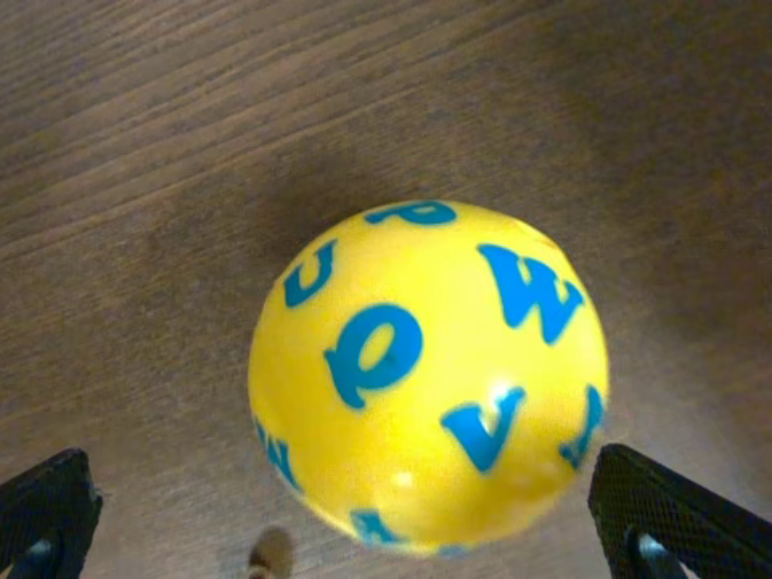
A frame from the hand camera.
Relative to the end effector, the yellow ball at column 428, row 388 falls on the right.
